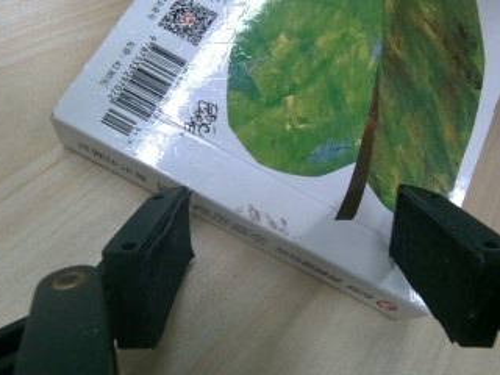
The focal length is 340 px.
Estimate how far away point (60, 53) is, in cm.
12.7
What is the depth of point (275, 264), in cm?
11.2
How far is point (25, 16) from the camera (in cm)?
13.1
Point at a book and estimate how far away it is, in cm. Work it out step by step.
Position in the image: (292, 105)
Edge pixels: (109, 33), (473, 162)
Size in pixels = √((473 - 109)² + (162 - 33)²) = 386 px
Actual size ≈ 13.6 cm
Distance from the camera = focal length × actual size / size in pixels = 340 × 13.6 / 386 = 12.0 cm
